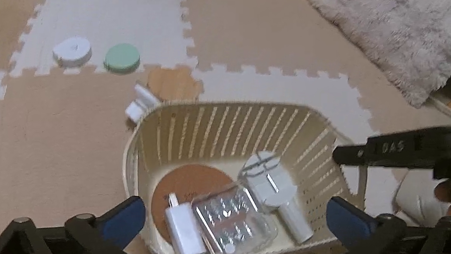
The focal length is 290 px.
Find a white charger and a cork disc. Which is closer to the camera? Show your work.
White charger: at (184, 227), depth ~ 23.4 cm
Cork disc: at (193, 179), depth ~ 30.4 cm
Depths: 23.4 < 30.4
Answer: white charger
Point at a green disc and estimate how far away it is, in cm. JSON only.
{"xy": [122, 57], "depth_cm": 37.2}
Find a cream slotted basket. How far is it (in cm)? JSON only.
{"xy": [166, 132], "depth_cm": 26.8}
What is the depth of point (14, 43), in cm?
35.1
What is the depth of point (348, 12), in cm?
55.8
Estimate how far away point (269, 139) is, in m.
0.314
